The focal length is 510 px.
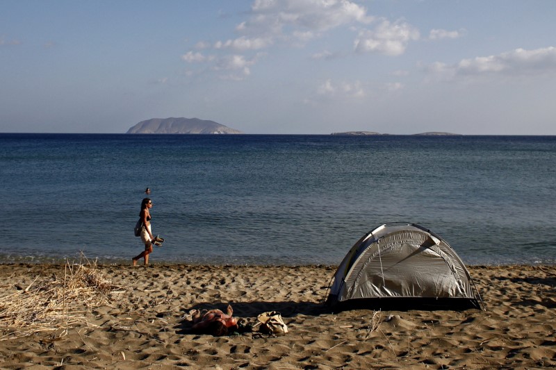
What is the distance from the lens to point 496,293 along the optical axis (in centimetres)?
1018

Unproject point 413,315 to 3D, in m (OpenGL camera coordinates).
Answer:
(2.31, -2.22, -8.63)

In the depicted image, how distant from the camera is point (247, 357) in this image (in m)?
6.73

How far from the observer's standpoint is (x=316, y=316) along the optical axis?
8789 millimetres

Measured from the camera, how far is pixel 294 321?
8.42m

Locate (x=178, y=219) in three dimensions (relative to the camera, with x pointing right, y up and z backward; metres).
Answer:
(-3.94, -1.38, -20.22)

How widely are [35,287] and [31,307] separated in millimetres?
2038

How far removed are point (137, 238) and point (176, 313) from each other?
859cm

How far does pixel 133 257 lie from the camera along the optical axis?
44.9 ft

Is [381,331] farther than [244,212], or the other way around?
[244,212]

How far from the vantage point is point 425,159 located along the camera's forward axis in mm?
60531

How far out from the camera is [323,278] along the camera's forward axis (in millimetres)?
11734

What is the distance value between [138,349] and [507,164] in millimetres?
50010

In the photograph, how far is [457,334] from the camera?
7.63 metres

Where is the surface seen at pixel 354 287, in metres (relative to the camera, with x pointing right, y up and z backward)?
(1.35, -1.81, -8.95)

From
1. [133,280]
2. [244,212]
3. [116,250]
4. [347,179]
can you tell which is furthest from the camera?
[347,179]

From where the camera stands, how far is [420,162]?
54156mm

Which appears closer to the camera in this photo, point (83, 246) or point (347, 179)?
point (83, 246)

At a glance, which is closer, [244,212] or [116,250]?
[116,250]

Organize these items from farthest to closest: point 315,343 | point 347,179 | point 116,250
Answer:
1. point 347,179
2. point 116,250
3. point 315,343

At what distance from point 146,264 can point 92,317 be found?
4866 millimetres

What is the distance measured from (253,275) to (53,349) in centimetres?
563

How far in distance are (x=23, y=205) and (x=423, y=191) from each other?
68.3ft
